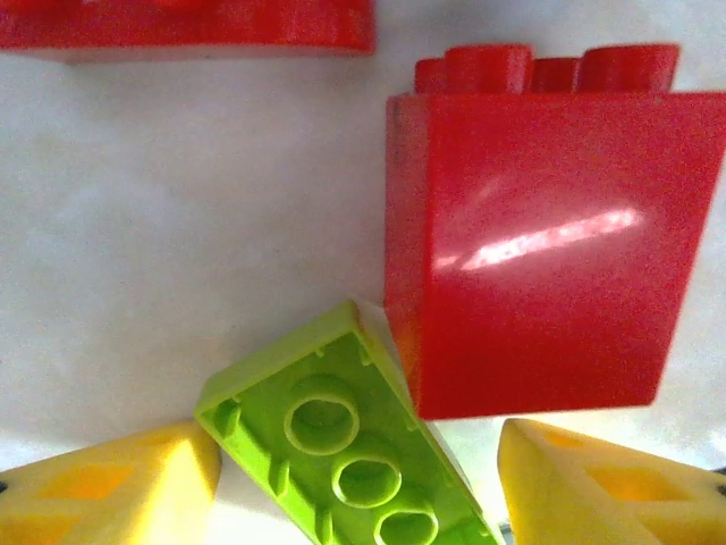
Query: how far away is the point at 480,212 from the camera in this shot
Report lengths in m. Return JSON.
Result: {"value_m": 0.048}
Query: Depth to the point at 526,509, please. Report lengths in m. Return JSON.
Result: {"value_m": 0.080}
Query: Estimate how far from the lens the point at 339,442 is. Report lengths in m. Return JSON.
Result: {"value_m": 0.083}
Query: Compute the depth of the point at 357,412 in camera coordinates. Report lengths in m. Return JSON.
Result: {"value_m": 0.082}
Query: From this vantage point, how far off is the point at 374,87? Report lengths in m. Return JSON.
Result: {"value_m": 0.070}
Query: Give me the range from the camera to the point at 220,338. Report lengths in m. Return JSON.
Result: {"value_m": 0.084}
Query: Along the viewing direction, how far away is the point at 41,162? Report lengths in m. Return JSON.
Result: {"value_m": 0.070}
